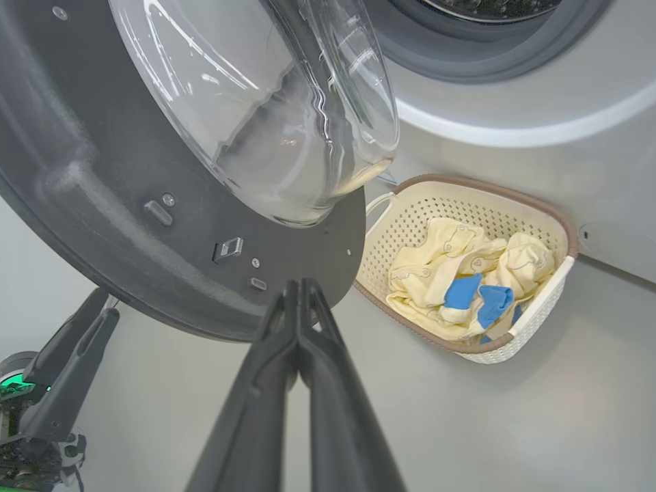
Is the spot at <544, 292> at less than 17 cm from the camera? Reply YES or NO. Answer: NO
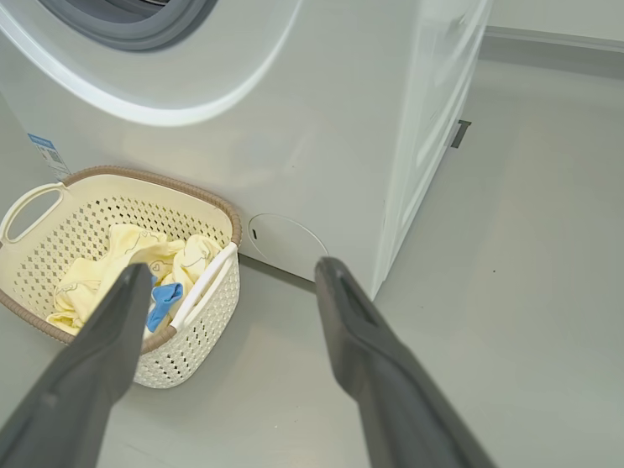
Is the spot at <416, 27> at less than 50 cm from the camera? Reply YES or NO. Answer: YES
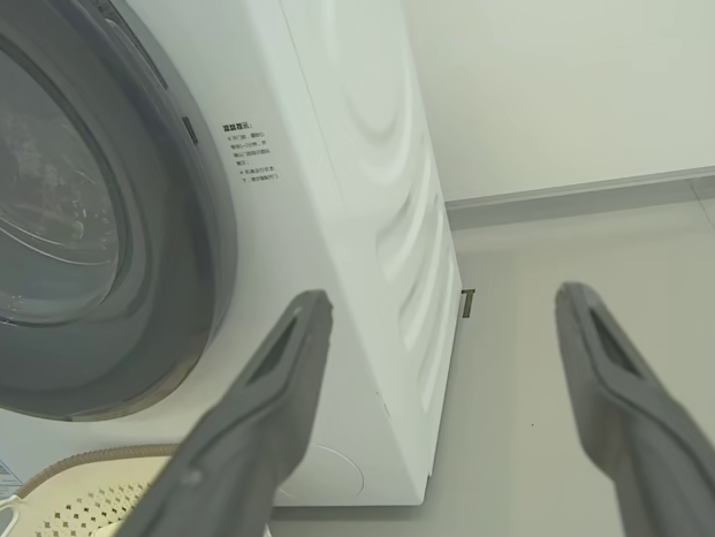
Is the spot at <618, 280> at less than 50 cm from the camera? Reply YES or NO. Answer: NO
